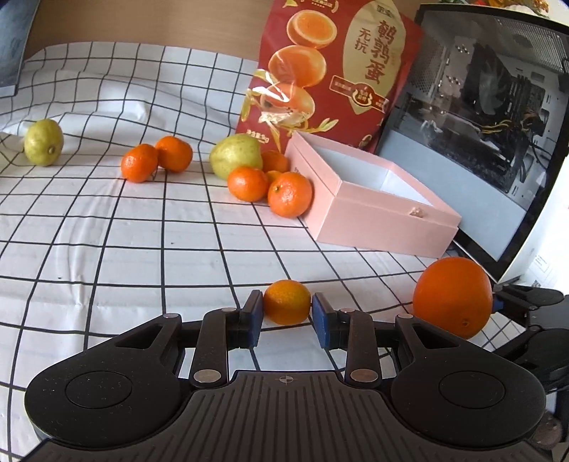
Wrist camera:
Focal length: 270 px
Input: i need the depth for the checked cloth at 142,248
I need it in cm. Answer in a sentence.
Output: Its depth is about 17.9 cm.
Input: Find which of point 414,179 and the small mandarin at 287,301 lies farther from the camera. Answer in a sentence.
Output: Point 414,179, it's more distant.
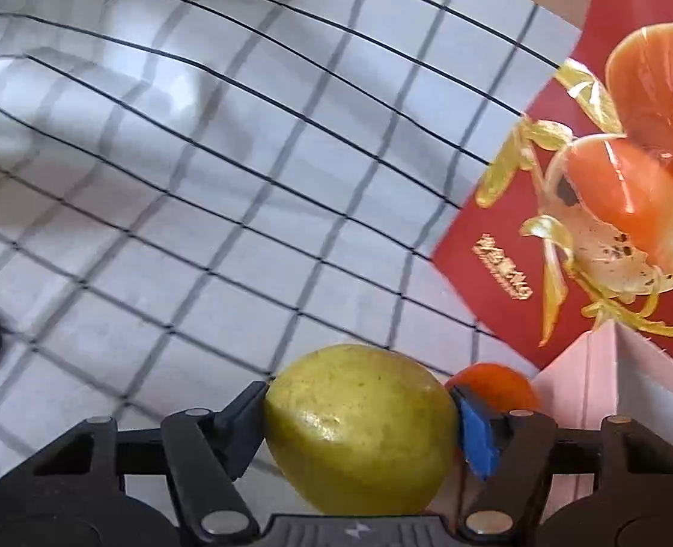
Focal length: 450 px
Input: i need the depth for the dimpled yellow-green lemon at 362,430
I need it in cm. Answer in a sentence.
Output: Its depth is about 10.8 cm.
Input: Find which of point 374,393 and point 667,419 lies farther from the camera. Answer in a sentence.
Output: Point 667,419, it's more distant.
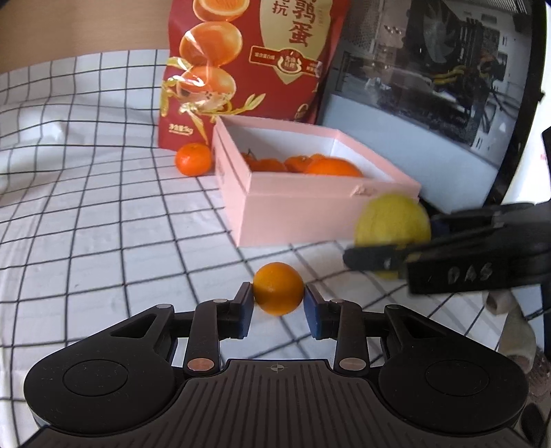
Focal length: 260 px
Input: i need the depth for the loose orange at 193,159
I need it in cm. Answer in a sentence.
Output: Its depth is about 28.8 cm.
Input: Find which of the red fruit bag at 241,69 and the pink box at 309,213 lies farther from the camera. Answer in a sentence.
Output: The red fruit bag, it's more distant.
